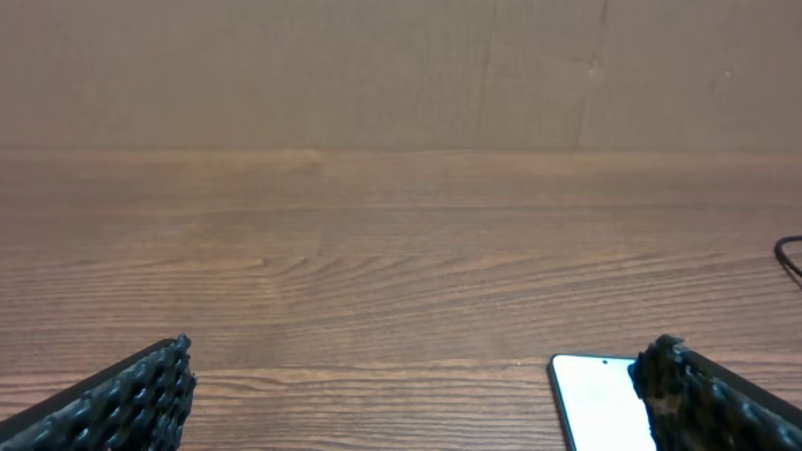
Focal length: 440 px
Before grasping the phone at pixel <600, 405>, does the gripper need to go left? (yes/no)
no

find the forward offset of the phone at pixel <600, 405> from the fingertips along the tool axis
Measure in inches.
approximately 4.8 in

